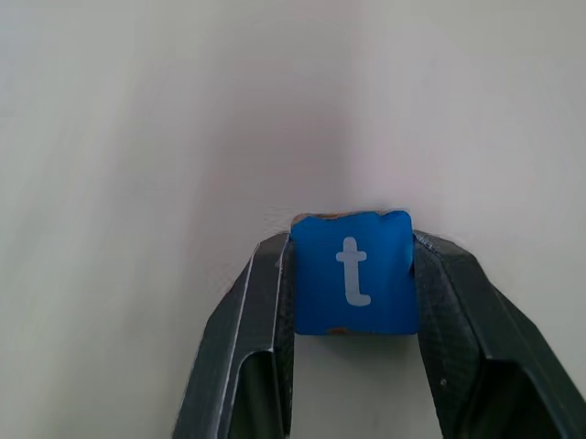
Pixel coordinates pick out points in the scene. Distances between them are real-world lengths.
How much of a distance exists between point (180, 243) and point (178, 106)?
4.7 centimetres

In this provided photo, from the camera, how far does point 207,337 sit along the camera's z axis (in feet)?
0.210

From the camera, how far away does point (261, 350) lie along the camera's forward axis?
0.060m

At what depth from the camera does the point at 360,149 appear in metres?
0.107

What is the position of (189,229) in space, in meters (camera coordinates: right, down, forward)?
(-0.030, 0.003, 0.111)

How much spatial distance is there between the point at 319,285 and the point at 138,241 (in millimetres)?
58

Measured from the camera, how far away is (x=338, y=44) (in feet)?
0.383

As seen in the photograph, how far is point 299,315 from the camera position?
94mm

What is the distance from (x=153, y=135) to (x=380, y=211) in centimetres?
7.8

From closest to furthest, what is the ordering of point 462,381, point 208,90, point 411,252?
point 462,381 < point 411,252 < point 208,90

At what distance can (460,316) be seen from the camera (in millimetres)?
64

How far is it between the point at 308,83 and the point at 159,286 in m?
0.078

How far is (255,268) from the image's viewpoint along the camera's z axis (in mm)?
78

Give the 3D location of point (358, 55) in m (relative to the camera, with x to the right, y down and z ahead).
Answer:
(0.022, -0.053, 0.115)

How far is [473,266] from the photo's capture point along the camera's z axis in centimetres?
7.2

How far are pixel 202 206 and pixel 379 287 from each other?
0.058 metres

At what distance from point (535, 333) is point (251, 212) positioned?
7.5cm

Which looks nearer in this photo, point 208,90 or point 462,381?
point 462,381

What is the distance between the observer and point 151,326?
0.104 m

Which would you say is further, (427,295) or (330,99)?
(330,99)

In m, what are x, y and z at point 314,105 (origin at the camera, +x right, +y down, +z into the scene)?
(0.008, -0.036, 0.113)

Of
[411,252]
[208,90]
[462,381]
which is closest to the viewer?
[462,381]
